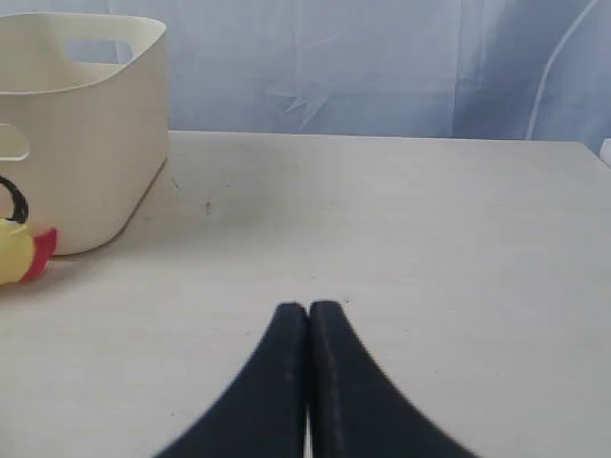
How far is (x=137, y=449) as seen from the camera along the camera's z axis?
32.5 cm

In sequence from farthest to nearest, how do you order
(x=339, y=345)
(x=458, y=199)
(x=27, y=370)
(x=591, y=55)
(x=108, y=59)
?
(x=591, y=55), (x=108, y=59), (x=458, y=199), (x=27, y=370), (x=339, y=345)

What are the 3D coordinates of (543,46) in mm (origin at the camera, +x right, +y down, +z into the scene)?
(320, -246, 746)

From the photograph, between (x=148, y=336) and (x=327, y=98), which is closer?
(x=148, y=336)

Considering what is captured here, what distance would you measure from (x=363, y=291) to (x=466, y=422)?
130 millimetres

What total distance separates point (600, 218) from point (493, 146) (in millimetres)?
173

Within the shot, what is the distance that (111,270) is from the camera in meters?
0.46

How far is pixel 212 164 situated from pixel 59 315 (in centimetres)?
25.8

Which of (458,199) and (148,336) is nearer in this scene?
(148,336)

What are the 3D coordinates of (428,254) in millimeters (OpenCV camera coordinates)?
(107, 22, 491)

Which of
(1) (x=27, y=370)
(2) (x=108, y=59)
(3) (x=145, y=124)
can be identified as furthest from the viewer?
(2) (x=108, y=59)

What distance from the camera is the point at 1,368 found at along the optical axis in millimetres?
369

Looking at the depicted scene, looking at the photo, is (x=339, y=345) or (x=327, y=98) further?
(x=327, y=98)

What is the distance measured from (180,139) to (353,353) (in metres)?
0.61

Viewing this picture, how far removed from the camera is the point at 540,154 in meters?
0.68

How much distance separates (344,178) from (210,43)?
311mm

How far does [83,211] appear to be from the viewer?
44.5 centimetres

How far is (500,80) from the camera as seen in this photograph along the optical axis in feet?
2.53

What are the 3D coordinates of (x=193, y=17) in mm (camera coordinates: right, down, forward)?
(-152, -285, 745)

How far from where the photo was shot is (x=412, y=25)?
0.73 m

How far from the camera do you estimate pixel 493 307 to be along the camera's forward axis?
0.44 meters

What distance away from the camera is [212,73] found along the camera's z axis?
2.595 feet
